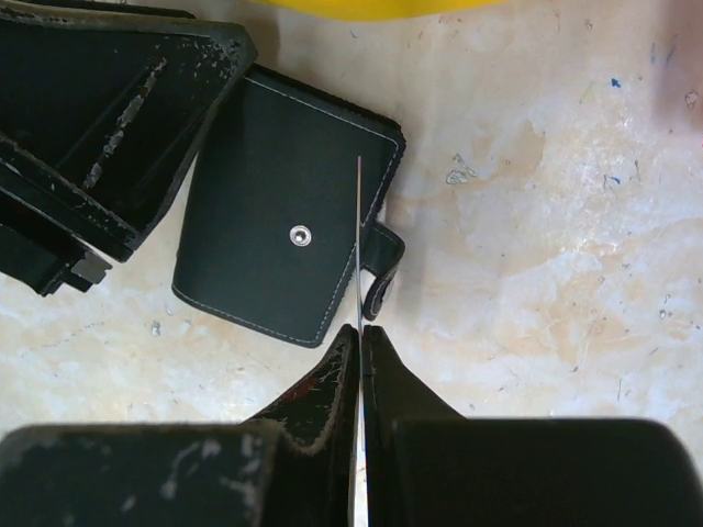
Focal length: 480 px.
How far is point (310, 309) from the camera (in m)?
0.205
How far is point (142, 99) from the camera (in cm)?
13.5
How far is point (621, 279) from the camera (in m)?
0.190
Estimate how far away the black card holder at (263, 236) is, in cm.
20.4
